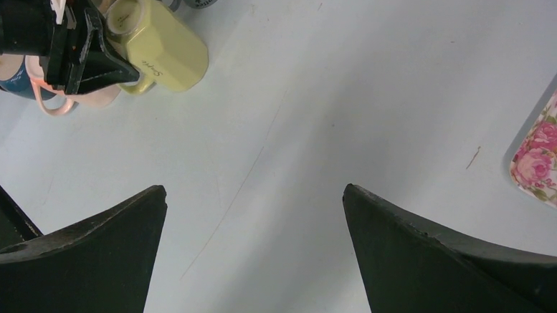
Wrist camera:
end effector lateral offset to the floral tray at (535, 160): right 25.5cm
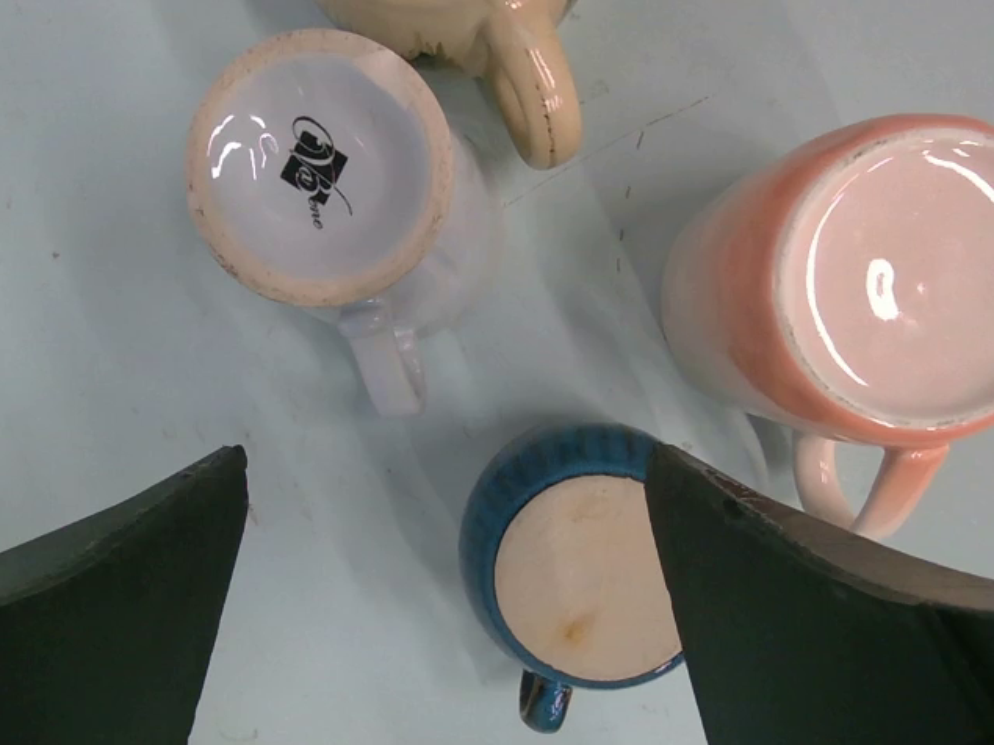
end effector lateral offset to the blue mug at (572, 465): right 3.6cm
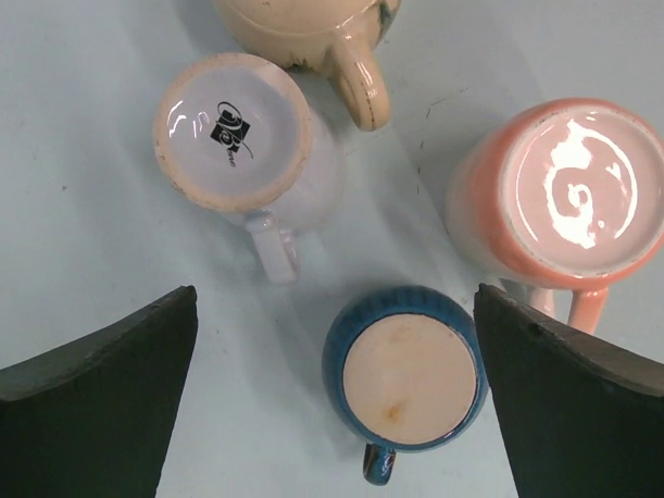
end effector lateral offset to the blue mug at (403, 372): right 3.1cm
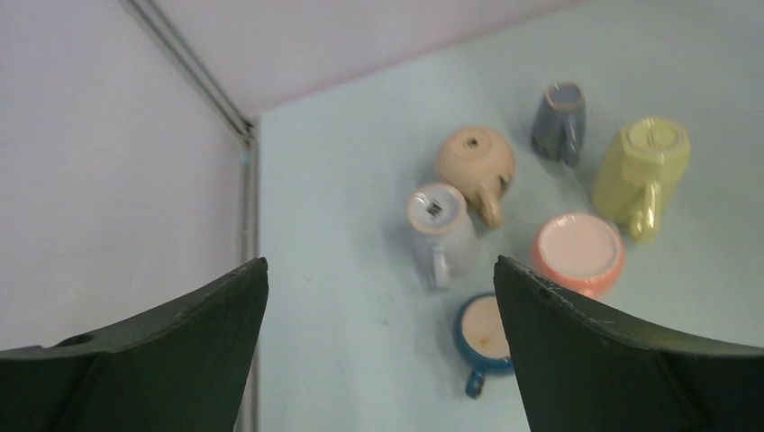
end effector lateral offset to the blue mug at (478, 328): right 9.5cm
